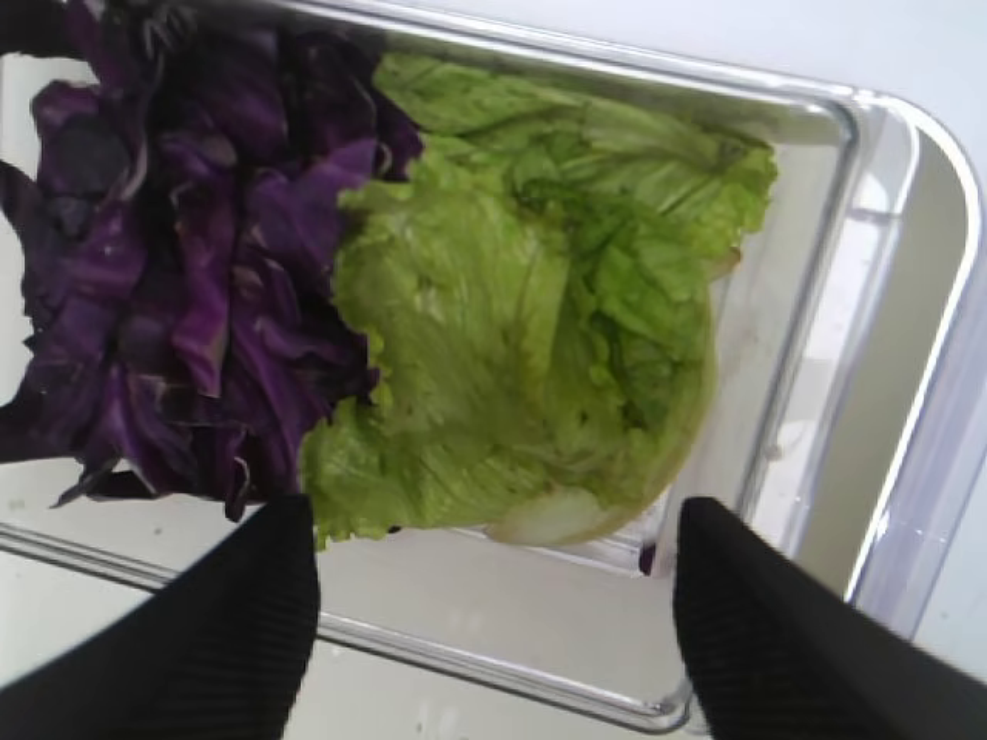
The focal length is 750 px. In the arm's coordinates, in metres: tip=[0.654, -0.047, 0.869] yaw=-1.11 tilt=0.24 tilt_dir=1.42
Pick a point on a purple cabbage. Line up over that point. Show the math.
Purple cabbage: pixel (179, 224)
Going straight down, the gripper lands at: (539, 443)
Gap right in the image ≈ -0.088 m
Gap up in the image ≈ 0.045 m
Image right, in the arm's axes = (cos(yaw), sin(yaw)) = (cos(-1.11), sin(-1.11)) = (0.445, -0.896)
Image up, in the arm's axes = (-sin(yaw), cos(yaw)) = (0.896, 0.445)
Move = gap right × image right + gap up × image up = -0.088 × (0.445, -0.896) + 0.045 × (0.896, 0.445) = (0.001, 0.099) m
Goal = tip + move = (0.654, -0.047) + (0.001, 0.099) = (0.655, 0.052) m
Length of the move = √(0.001² + 0.099²) = 0.099 m
Lined up before the move (within 0.02 m)? 0.099 ≥ 0.02, so no
